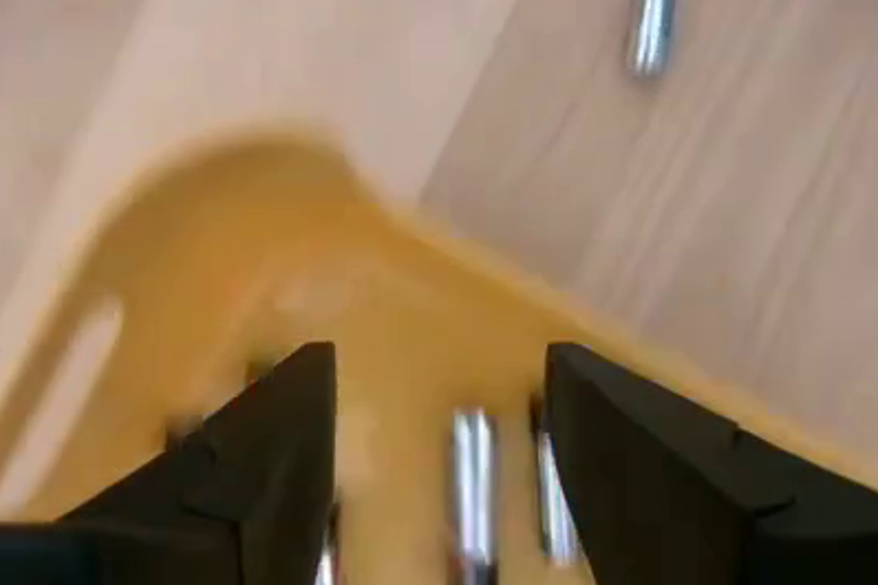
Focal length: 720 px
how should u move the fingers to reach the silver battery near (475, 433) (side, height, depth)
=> The move is 0.015 m right, 0.059 m down and 0.074 m forward.
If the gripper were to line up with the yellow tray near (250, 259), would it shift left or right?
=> Left, that's it.
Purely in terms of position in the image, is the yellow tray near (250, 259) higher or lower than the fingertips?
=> In the image, the yellow tray near (250, 259) appears higher than the fingertips.
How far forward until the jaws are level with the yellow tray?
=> Roughly 0.096 m ahead of the tips.
